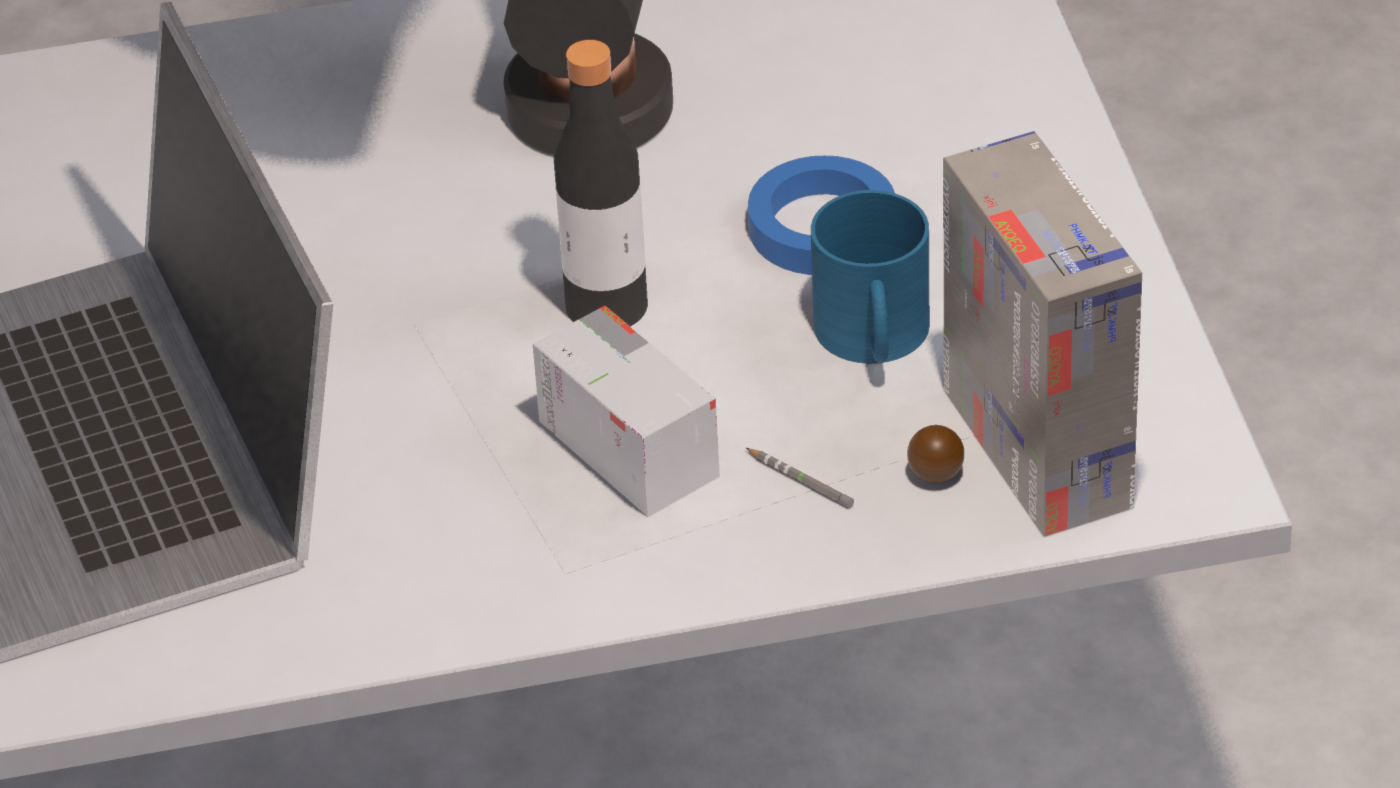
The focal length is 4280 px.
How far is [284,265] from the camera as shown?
2.837 m

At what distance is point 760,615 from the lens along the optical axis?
286.8cm

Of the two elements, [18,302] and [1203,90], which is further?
[1203,90]

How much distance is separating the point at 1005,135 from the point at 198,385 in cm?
64.6

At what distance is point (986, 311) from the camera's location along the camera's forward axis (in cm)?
288.8

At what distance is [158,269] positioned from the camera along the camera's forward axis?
3129 millimetres

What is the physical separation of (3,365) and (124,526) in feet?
0.652

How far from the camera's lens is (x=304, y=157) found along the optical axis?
3.249 meters

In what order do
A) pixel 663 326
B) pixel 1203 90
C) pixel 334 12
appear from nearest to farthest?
pixel 663 326, pixel 334 12, pixel 1203 90

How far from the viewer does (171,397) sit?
9.954 ft

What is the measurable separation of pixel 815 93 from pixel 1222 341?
33.41 inches

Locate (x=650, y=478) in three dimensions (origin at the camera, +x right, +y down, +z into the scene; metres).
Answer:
(-0.034, 0.058, 2.920)

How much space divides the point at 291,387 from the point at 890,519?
42.0cm

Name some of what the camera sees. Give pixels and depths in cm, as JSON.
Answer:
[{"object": "ball", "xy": [935, 453], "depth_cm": 292.8}, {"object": "bottle", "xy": [599, 196], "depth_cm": 299.9}]

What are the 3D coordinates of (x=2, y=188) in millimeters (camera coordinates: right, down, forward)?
(-528, -155, 3236)

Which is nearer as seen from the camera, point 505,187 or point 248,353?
point 248,353

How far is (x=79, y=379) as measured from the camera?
120.16 inches

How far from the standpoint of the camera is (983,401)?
2.948 m
